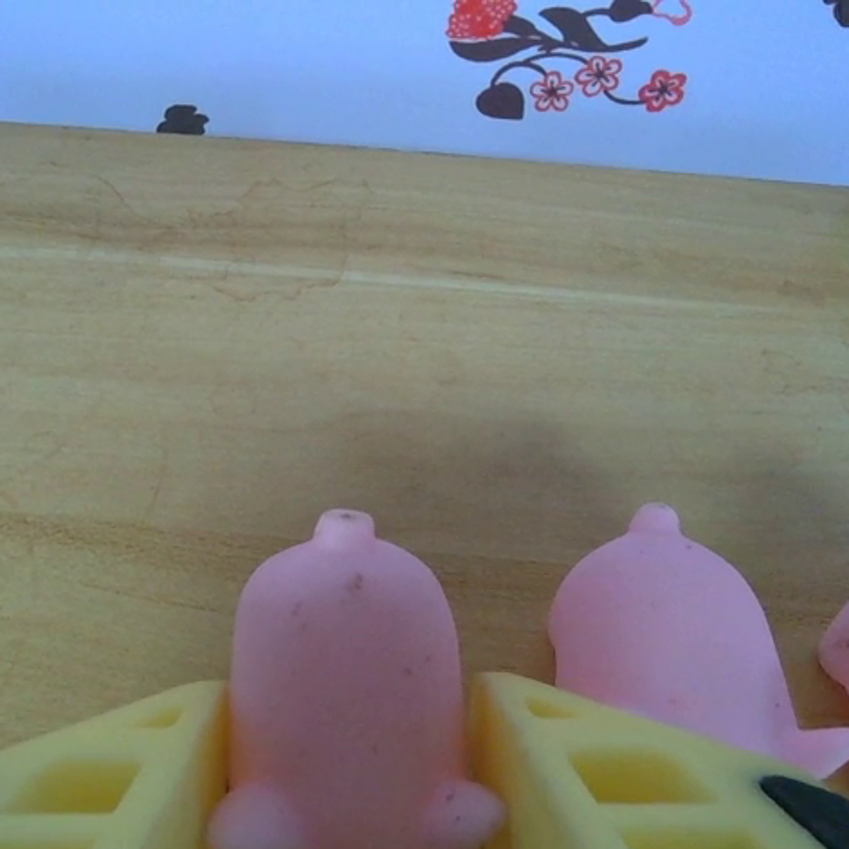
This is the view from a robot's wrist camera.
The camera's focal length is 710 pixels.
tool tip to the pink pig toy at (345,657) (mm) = 20
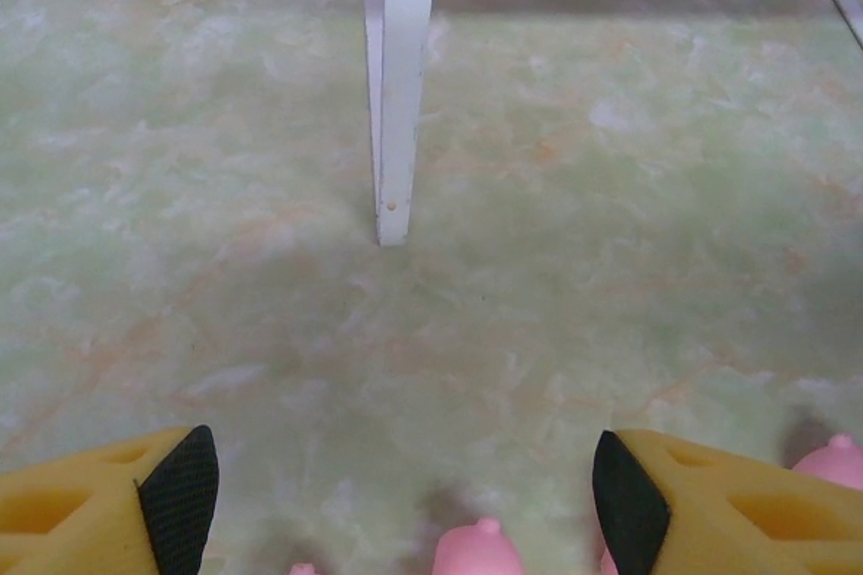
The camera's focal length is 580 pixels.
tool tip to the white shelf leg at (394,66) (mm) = 100
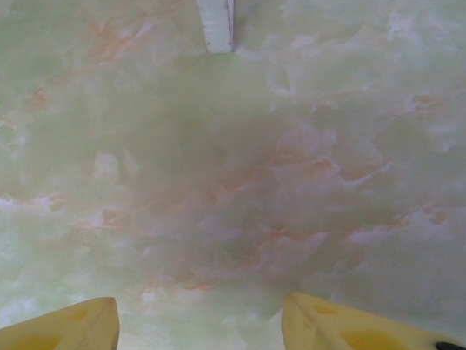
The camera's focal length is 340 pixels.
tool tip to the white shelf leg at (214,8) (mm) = 113
